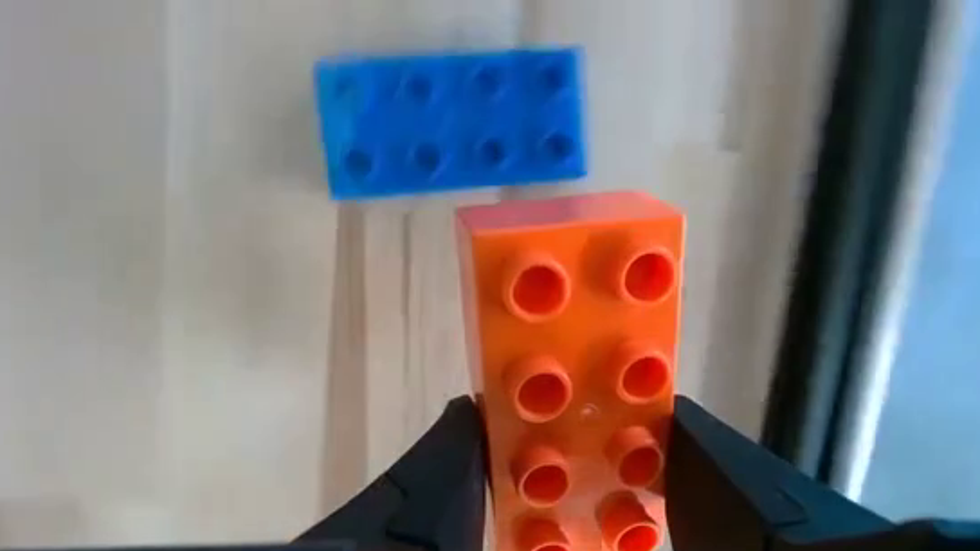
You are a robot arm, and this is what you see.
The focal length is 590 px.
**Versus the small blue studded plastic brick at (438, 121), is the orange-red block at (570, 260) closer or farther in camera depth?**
Closer

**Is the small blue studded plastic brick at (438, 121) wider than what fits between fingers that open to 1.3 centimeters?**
Yes

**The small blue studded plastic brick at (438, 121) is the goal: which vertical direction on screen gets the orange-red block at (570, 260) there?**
Up

